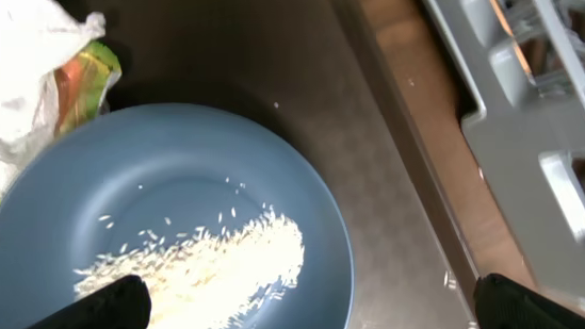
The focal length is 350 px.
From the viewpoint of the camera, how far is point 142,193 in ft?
0.788

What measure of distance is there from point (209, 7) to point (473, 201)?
0.244 metres

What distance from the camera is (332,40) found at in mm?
254

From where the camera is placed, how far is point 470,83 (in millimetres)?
229

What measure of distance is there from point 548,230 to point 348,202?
0.138 meters

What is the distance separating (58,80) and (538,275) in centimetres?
36.5

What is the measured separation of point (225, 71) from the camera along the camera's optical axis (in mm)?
248

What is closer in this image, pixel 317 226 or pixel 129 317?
pixel 129 317

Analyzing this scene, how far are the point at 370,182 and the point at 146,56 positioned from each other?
18.1cm

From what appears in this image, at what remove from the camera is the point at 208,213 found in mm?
241

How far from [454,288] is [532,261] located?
6.5cm

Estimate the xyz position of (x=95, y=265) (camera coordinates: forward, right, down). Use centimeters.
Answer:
(23.5, -13.1, 6.8)

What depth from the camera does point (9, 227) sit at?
0.639 feet

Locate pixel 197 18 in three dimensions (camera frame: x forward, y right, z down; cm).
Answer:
(24.8, -6.6, -10.3)

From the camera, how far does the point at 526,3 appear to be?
0.175 metres

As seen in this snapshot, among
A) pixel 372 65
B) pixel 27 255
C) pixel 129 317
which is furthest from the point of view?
pixel 372 65

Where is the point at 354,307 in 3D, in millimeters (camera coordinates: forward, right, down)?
(252, 46, 106)

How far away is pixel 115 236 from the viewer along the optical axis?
0.238 meters

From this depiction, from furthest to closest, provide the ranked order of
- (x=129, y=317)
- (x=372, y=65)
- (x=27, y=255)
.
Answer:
(x=372, y=65)
(x=27, y=255)
(x=129, y=317)

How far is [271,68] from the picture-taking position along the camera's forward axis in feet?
0.821

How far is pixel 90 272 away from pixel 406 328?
22.8cm

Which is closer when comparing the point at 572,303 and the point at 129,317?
the point at 129,317

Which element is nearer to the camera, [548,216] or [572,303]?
[548,216]
